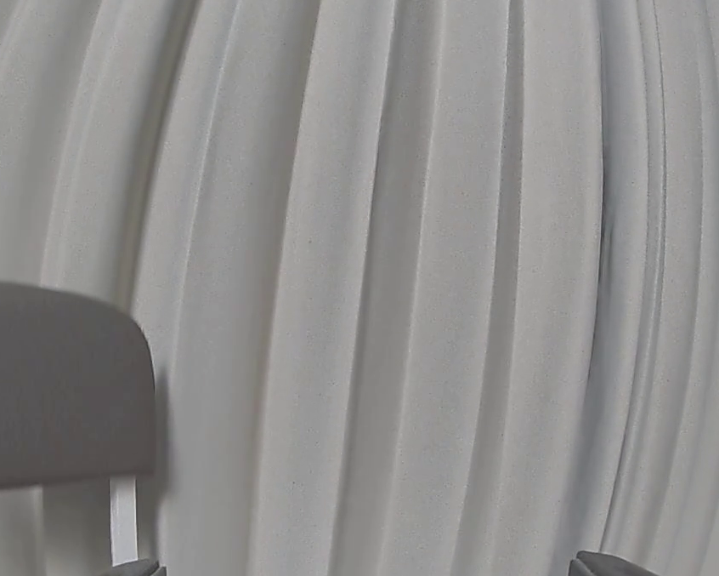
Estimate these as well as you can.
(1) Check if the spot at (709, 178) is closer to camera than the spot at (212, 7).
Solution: Nope
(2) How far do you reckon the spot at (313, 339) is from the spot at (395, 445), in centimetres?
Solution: 22.9
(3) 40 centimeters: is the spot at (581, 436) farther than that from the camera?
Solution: Yep
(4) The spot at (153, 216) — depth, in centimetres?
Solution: 59.0
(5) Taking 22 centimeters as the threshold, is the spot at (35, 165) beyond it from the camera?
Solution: Yep
